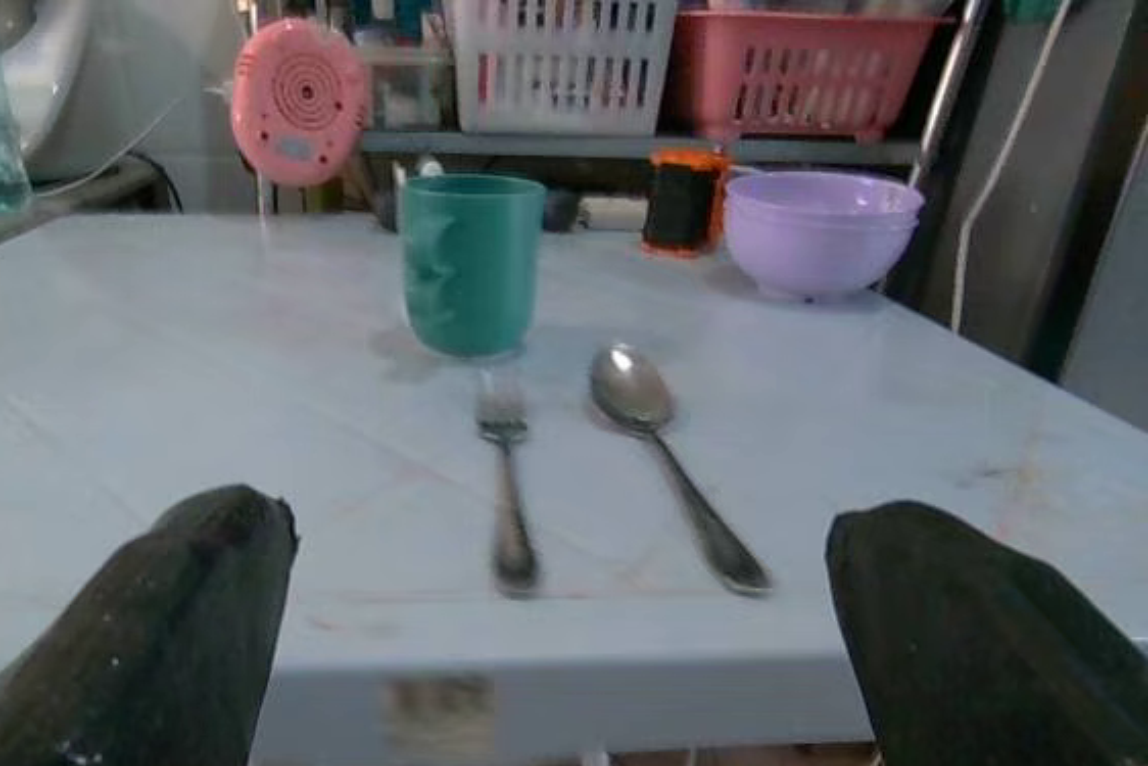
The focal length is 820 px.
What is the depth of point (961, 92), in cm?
81.8
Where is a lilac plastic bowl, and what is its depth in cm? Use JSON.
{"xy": [820, 231], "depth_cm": 55.1}
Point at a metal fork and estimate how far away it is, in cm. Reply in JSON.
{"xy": [509, 497], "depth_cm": 31.8}
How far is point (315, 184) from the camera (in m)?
0.791
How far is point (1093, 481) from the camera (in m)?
0.346
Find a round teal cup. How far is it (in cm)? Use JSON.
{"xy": [468, 260], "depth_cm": 41.0}
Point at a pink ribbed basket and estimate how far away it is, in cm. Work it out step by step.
Pixel: (799, 72)
Edge pixels: (681, 75), (916, 75)
Size in pixels = 916 - 681 = 235 px
Real size ≈ 23.5 cm
Depth = focal length · real size / size in pixels = 820 · 23.5 / 235 = 82.0 cm
